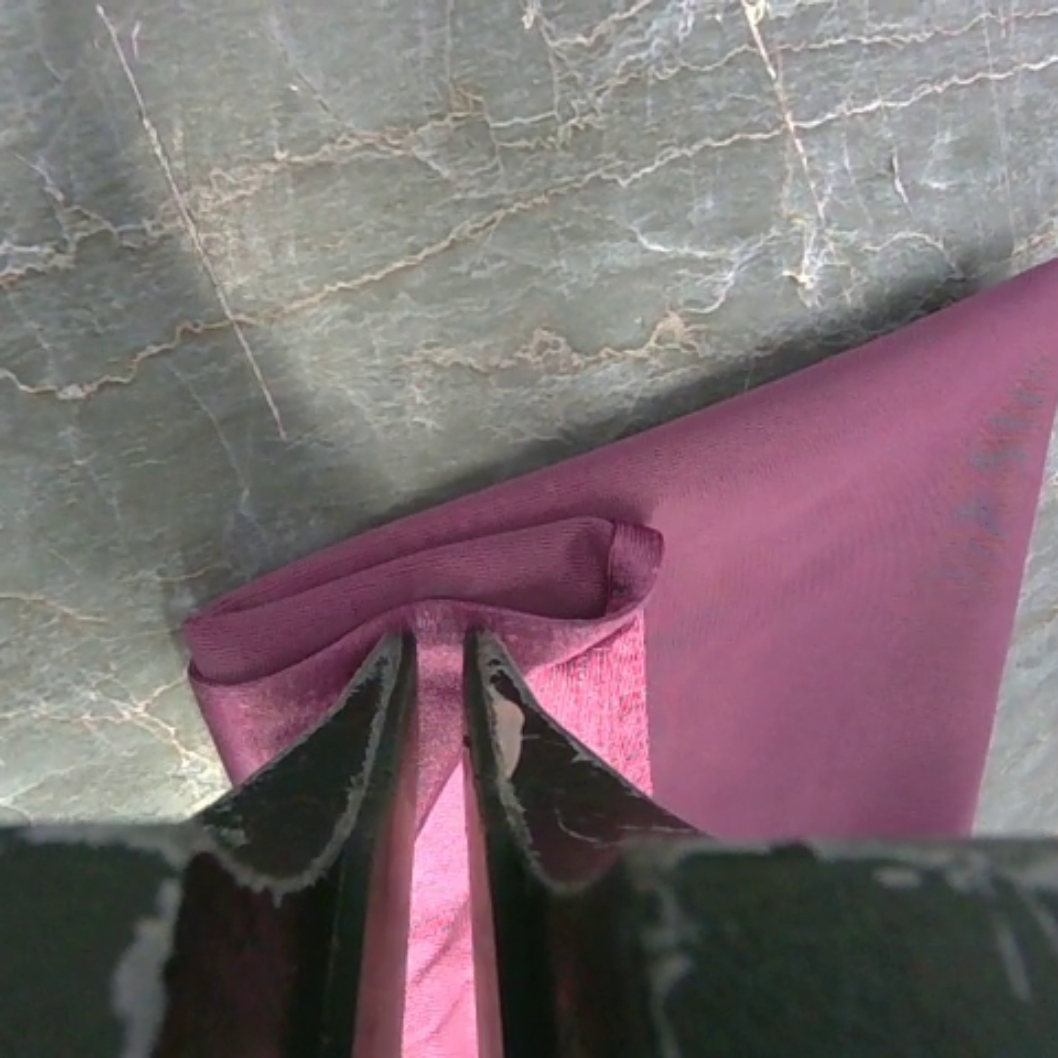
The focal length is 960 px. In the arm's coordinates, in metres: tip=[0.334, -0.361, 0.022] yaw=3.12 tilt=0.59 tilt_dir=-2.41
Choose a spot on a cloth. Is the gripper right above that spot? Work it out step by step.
Cloth: at (801, 527)
Spot straight below the gripper: (409, 618)
Error right in the image ≈ 0.082 m
Error up in the image ≈ 0.000 m
Image right, in the arm's axes = (cos(yaw), sin(yaw)) = (cos(3.12), sin(3.12)) = (-1.000, 0.022)
Image up, in the arm's axes = (-sin(yaw), cos(yaw)) = (-0.022, -1.000)
Move = error right × image right + error up × image up = 0.082 × (-1.000, 0.022) + 0.000 × (-0.022, -1.000) = (-0.082, 0.002) m
New position = tip + move = (0.334, -0.361) + (-0.082, 0.002) = (0.252, -0.359) m
Distance to move = √((-0.082)² + 0.002²) = 0.082 m
Lined up (within 0.02 m)? 0.082 ≥ 0.02, so no
